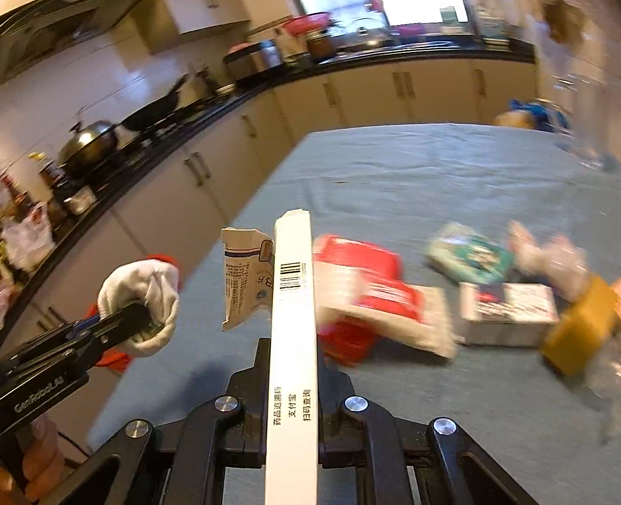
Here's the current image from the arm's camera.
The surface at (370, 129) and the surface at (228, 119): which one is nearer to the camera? The surface at (370, 129)
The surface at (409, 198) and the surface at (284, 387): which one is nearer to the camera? The surface at (284, 387)
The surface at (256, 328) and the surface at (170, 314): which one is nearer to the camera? The surface at (170, 314)
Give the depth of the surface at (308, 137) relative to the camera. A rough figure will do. Roughly 624 mm
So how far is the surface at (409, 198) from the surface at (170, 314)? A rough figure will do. Roughly 309 mm
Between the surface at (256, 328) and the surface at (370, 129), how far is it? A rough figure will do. Roughly 486 mm
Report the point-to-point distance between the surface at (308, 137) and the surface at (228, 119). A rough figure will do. Roughly 759 mm
